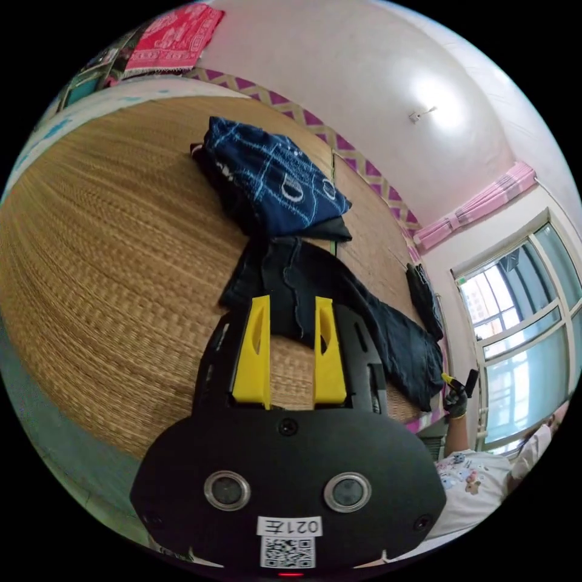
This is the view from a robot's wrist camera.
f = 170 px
(1) Between point (x=222, y=245) and point (x=410, y=336), which is nearer the lens?
Solution: point (x=222, y=245)
(2) How far from the camera would you say point (x=421, y=393) is? Give it in millimetres.
Solution: 425
(3) What is the distance between the camera and point (x=357, y=270)? Give it in millimetres.
Solution: 462
